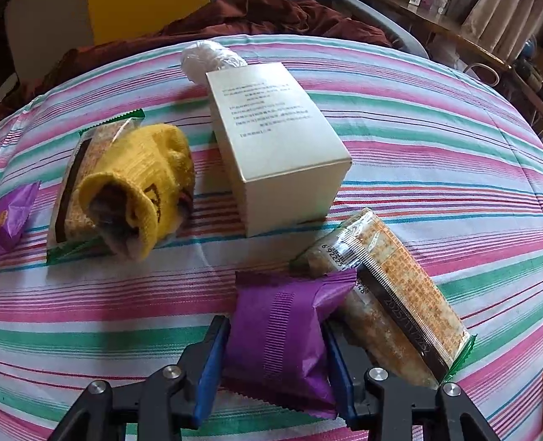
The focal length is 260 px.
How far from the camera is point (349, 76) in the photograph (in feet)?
0.810

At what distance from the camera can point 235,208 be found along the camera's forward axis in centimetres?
16.3

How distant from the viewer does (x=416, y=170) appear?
7.48 inches

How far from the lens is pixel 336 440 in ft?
0.328

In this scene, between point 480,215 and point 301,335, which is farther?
point 480,215

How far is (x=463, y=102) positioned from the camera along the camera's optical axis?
0.263 metres

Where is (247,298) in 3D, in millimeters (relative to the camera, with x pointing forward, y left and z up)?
(105, 10, -33)

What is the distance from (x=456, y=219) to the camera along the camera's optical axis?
0.562ft

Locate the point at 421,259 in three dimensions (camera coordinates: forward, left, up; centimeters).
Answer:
(15.4, -10.3, -2.4)

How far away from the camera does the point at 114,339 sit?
0.120 metres

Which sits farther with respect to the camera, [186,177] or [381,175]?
[381,175]

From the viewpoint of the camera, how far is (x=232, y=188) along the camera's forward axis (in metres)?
0.163

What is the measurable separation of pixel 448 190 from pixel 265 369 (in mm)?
203

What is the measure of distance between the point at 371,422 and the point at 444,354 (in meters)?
0.074

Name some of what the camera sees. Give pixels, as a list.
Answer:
- single yellow knitted sock [142, 186]

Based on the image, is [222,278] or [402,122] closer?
[222,278]

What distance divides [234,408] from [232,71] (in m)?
0.201
